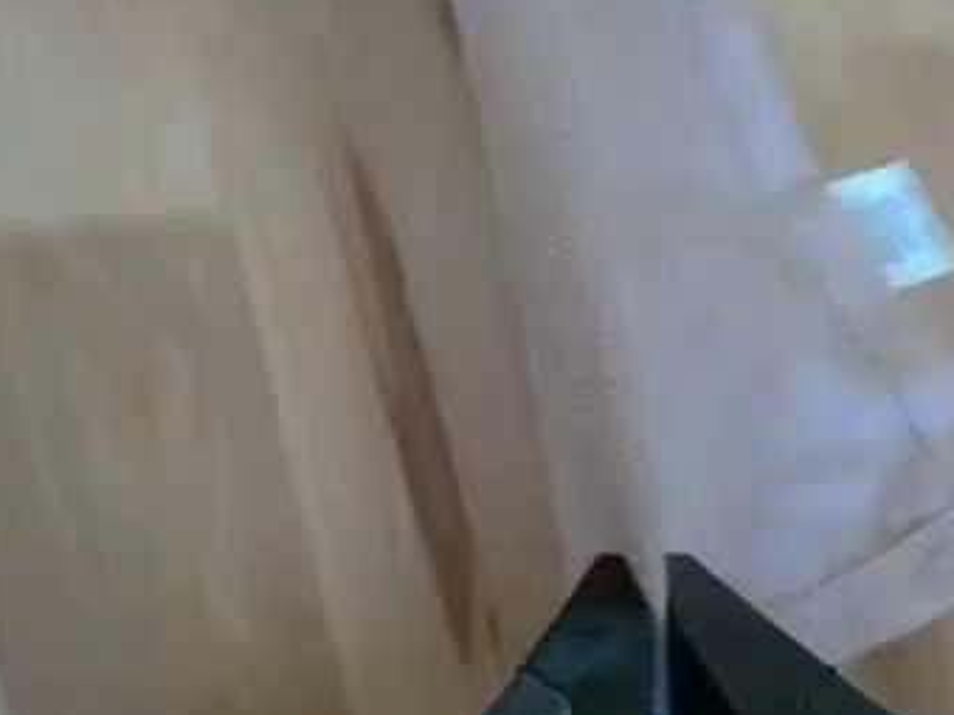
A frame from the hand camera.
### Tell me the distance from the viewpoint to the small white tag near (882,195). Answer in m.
From the viewpoint of this photo, the small white tag near (882,195) is 0.199 m away.

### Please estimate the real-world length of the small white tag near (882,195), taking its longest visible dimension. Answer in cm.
The object referred to as the small white tag near (882,195) is roughly 2.7 cm long.

